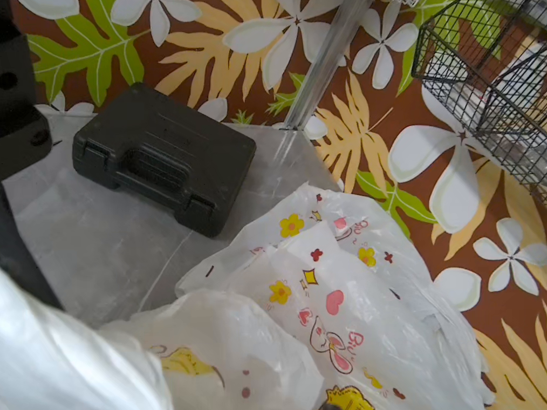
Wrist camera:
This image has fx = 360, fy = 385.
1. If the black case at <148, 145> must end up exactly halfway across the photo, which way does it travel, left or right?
Right
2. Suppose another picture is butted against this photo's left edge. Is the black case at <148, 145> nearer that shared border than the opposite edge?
Yes
